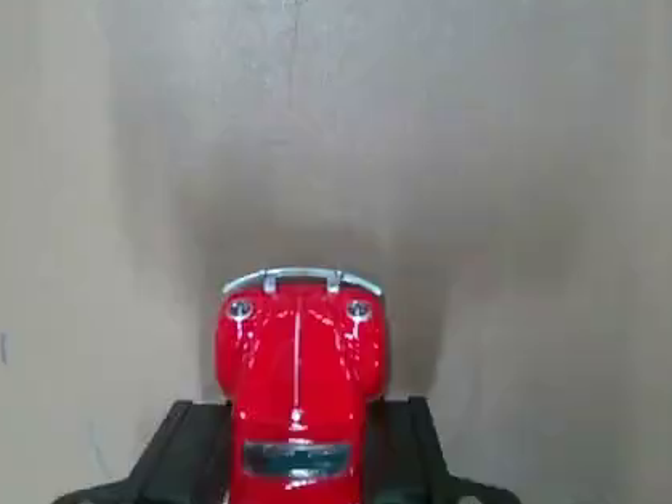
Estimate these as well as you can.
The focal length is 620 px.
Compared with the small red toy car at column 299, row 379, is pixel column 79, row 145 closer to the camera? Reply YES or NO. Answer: NO
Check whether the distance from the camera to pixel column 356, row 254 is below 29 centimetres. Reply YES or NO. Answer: YES
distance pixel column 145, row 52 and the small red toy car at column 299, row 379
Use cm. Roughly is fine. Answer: 10 centimetres
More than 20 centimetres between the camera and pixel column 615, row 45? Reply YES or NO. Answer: NO
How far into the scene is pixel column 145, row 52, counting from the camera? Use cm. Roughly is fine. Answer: 17 centimetres
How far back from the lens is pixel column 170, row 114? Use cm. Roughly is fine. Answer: 17 centimetres
